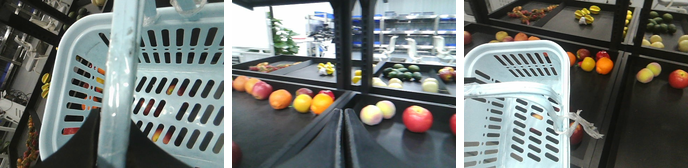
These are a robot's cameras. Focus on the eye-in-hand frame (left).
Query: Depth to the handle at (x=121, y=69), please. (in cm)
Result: Looks like 8.7 cm.
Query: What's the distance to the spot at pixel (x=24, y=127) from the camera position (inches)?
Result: Somewhere near 66.6 in.
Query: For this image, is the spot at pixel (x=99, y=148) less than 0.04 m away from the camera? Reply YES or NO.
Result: NO
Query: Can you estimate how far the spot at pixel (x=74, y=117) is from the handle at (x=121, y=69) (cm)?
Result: Just about 20.0 cm.
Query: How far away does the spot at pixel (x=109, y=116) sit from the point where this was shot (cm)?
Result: Roughly 8.2 cm from the viewpoint.
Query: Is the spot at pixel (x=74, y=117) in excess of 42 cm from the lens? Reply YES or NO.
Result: NO
